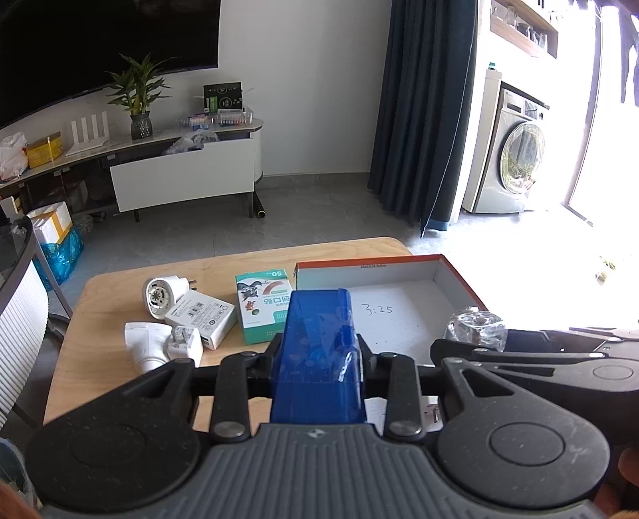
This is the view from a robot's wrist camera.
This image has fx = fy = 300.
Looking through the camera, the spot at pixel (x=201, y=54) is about 1.08m away.
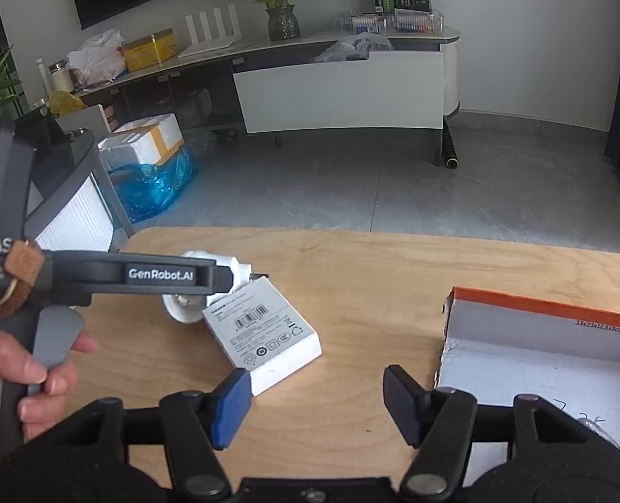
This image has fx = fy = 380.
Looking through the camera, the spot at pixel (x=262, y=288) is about 0.29m away.
